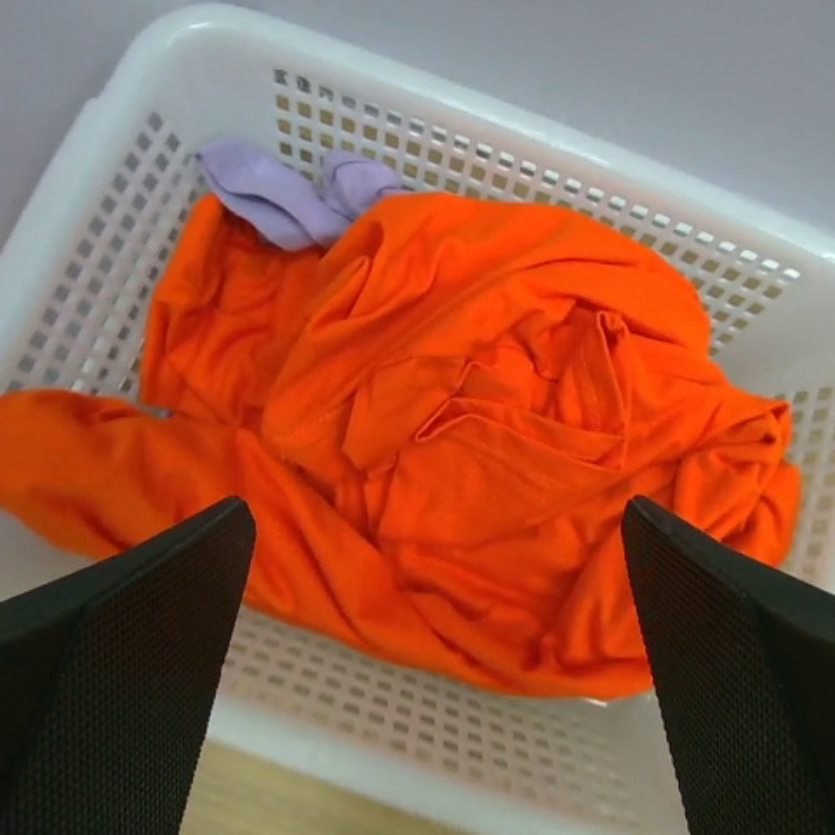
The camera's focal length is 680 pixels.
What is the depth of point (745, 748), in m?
0.086
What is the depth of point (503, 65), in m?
0.346
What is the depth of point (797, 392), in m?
0.317
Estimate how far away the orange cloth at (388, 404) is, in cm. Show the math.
Actual size ≈ 29.8 cm
Endpoints: (150, 322), (788, 542)
Size in the image = √((788 − 150)² + (542 − 322)²) = 675 px
Distance from the camera = focal length × actual size ÷ size in the image = 680 × 29.8 ÷ 675 = 30.0 cm
